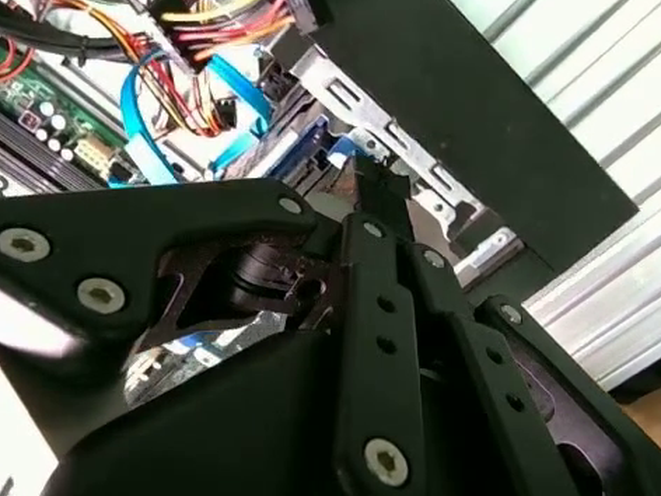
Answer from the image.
(1) What depth does the camera see pixel (279, 37) at in cm? Just the number.
Solution: 17.0
(2) Is pixel (196, 129) more in the foreground than pixel (296, 383)? Reply YES or NO.
Solution: NO
(3) What's the distance from my viewpoint to pixel (462, 88) in cm? Just the number.
Solution: 17.2
(4) As seen in the photo, which lies farther from the camera: pixel (128, 471) or pixel (355, 143)?
Solution: pixel (355, 143)
(5) How far are pixel (296, 383) and pixel (128, 471) from each other in cm? Just the number.
Solution: 2.8
